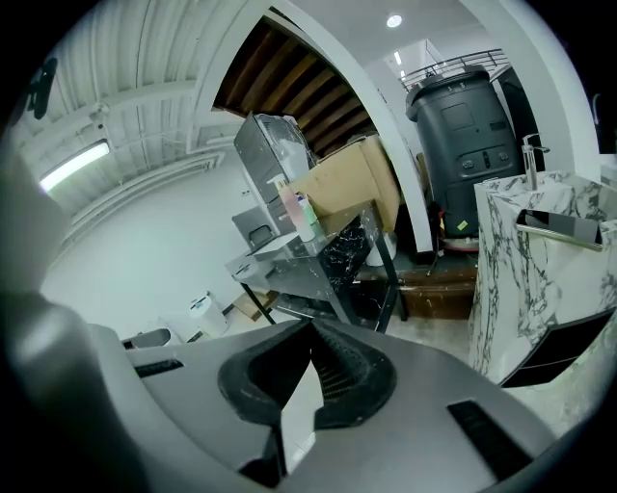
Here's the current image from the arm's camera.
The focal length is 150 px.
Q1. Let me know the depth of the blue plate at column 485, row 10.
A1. Can't see any blue plate.

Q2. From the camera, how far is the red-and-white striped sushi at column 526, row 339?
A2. Not in this picture.

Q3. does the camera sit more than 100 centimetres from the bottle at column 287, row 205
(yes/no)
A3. No.

